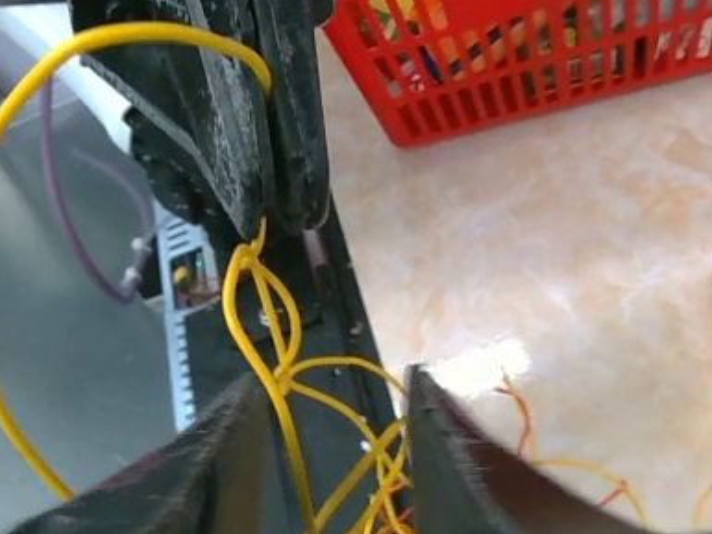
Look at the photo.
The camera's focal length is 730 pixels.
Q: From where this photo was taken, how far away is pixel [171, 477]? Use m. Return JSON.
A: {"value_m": 0.090}
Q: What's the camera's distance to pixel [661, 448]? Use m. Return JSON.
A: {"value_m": 0.397}
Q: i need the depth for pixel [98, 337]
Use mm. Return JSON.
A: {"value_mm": 557}
